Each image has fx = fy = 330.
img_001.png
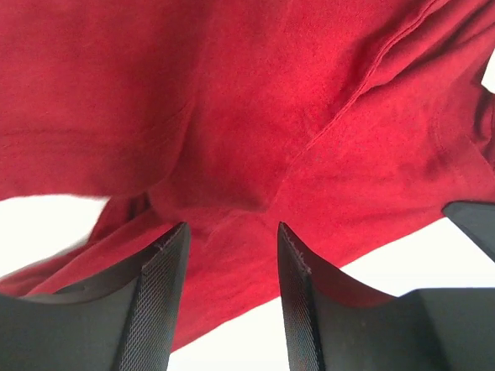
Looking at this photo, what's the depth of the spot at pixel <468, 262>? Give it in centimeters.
38.0 centimeters
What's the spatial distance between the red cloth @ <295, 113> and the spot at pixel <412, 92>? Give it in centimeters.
7.2 centimeters
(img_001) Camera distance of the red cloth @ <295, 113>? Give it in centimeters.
17.2 centimeters
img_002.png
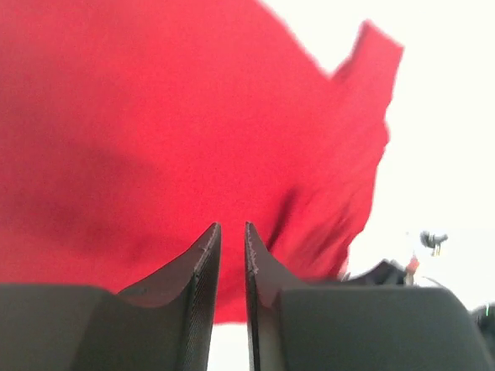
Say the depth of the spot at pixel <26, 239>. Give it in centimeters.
23.3 centimeters
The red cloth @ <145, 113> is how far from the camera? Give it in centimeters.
26.3 centimeters
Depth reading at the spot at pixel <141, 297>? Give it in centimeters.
7.0 centimeters
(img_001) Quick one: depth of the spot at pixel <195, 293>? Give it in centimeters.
19.7 centimeters
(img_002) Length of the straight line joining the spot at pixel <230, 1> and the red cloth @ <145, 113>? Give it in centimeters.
12.1 centimeters
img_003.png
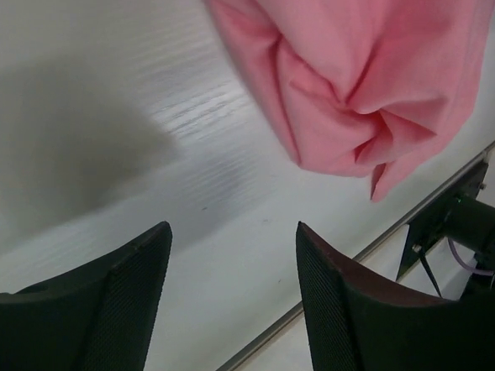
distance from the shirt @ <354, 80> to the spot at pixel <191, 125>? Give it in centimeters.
9.8 centimeters
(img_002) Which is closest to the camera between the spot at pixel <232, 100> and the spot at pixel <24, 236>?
The spot at pixel <24, 236>
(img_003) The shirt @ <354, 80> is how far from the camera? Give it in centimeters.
19.0 centimeters
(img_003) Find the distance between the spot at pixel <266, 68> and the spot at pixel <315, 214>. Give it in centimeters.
13.8 centimeters
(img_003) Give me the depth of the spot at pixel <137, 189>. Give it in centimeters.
16.0 centimeters
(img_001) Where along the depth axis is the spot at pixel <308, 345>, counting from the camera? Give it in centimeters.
7.5 centimeters
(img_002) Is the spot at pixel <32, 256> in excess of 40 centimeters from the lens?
No
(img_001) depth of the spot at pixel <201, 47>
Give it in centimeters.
14.2 centimeters
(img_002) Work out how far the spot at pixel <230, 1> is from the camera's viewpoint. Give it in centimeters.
28.2 centimeters
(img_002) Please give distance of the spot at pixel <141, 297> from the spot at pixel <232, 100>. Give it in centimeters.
26.1 centimeters
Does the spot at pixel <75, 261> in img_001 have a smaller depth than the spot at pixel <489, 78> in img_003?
Yes
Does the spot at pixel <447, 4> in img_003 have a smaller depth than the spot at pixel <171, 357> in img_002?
No
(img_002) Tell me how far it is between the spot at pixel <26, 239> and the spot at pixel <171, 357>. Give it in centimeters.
22.5 centimeters
